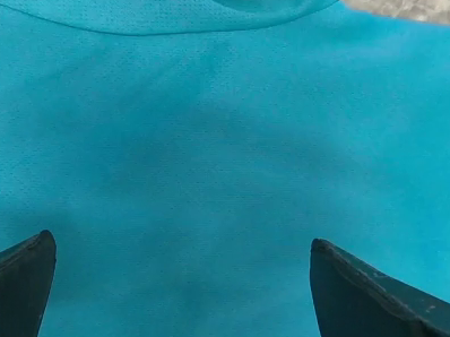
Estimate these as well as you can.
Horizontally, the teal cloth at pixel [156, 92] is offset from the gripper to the left.
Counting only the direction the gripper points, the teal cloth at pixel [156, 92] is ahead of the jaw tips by 7 cm.
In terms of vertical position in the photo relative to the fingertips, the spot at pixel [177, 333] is further down.
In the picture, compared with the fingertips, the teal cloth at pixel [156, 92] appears higher.
